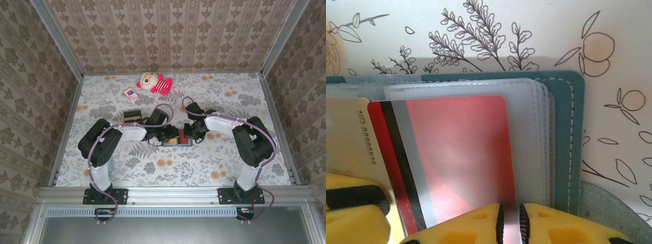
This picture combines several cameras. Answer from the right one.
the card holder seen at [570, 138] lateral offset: 2 cm right
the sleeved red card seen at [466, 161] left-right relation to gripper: Left
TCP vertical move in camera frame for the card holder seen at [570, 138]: Up
